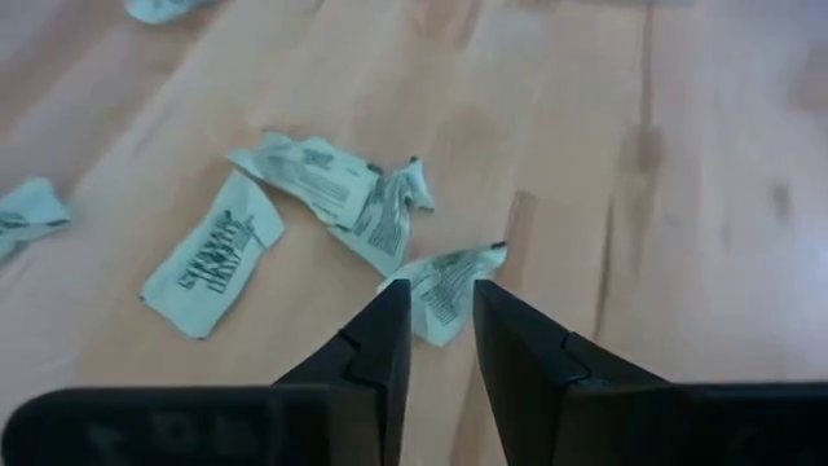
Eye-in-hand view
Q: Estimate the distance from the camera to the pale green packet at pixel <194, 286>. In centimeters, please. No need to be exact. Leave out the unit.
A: 15
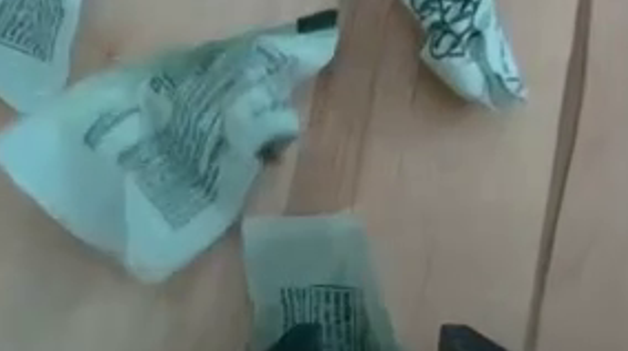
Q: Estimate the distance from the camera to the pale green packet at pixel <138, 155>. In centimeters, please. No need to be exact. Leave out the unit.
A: 11
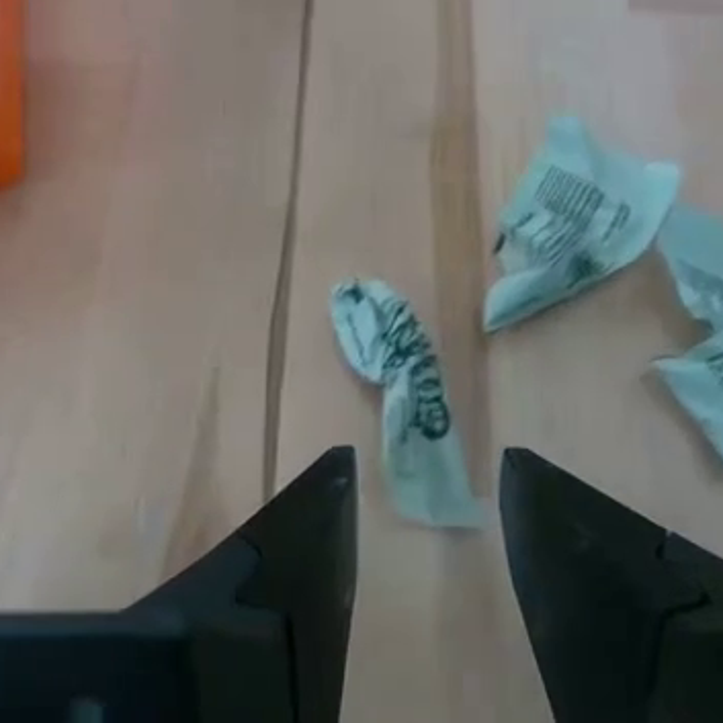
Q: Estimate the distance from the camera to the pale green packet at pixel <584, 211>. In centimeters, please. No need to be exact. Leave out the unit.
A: 15
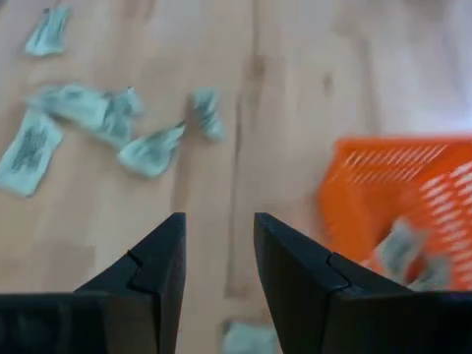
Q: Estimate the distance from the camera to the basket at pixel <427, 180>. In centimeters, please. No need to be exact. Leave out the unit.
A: 25
